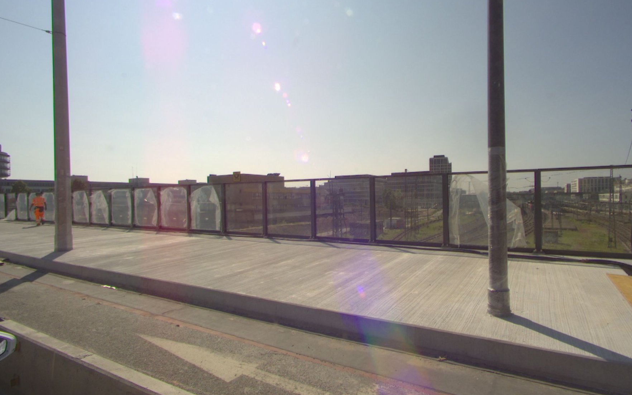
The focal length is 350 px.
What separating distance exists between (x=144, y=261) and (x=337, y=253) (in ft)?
14.4

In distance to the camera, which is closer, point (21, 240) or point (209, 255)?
point (209, 255)

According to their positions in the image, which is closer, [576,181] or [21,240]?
[576,181]

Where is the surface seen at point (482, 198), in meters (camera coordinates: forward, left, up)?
(8.29, -4.00, -0.02)

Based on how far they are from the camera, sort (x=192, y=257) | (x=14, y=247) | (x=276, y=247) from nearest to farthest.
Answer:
(x=192, y=257), (x=276, y=247), (x=14, y=247)

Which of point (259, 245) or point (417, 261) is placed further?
point (259, 245)

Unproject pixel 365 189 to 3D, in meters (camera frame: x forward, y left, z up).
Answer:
(10.03, -1.44, 0.23)

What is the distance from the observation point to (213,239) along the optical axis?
11602 mm

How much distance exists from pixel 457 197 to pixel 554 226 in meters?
2.11

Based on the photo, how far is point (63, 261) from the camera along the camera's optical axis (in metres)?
8.42

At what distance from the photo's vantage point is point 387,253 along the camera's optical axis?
26.9 ft

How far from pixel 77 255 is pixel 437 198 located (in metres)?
9.24

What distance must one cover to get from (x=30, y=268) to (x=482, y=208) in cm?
1110

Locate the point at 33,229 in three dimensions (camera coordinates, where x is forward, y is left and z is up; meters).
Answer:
(16.39, 12.82, -1.39)

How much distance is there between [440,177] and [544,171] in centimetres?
223

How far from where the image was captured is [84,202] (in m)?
18.9

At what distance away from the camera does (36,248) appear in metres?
10.5

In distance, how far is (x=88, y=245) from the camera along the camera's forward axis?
1085cm

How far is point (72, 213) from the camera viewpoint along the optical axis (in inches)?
408

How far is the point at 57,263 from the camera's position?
8.54 metres

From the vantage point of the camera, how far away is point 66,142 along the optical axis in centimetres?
1017

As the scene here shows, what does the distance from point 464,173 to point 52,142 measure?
436 inches

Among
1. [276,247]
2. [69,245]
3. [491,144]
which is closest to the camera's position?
[491,144]
